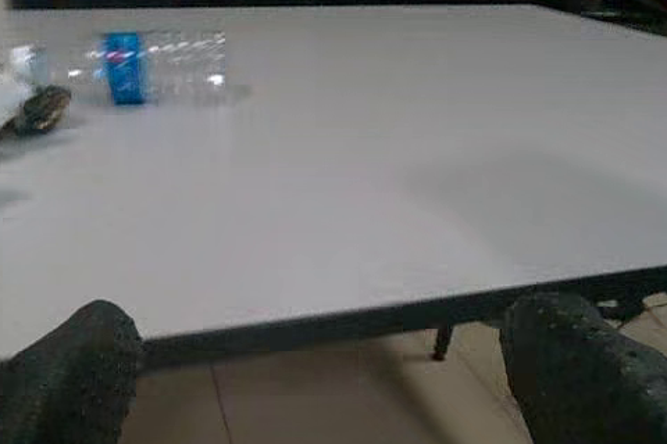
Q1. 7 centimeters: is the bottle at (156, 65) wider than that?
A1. no

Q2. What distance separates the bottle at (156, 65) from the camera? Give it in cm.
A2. I'd say 40.4 centimeters.

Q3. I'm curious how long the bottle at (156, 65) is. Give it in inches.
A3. It's 5.7 inches long.

